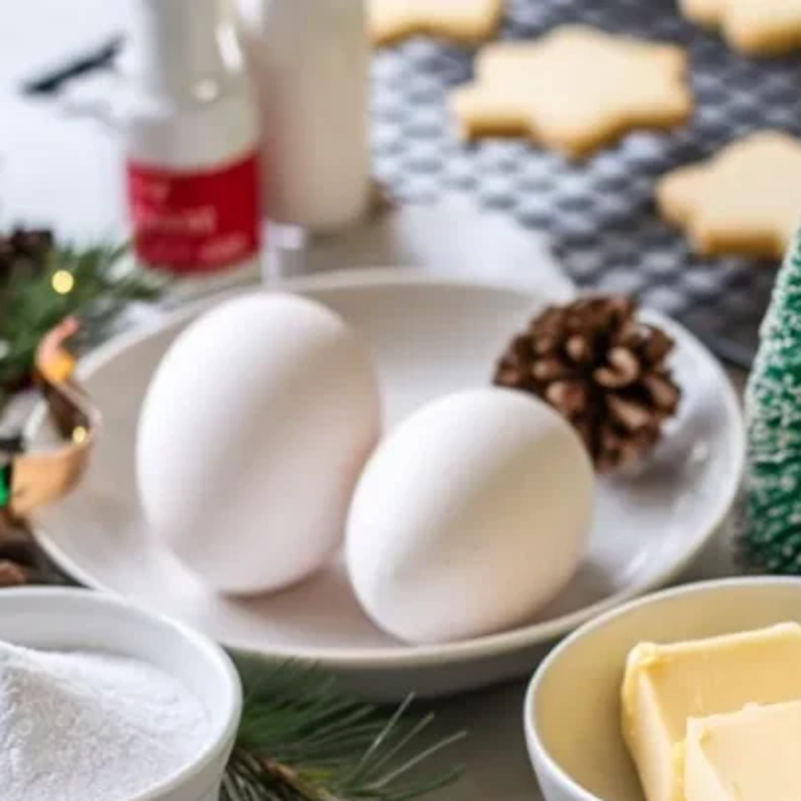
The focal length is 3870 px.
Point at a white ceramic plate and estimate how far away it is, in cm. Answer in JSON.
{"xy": [409, 373], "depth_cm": 89.4}
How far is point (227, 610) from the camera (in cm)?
80.7
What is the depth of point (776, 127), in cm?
102.6
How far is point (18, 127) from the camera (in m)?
1.02
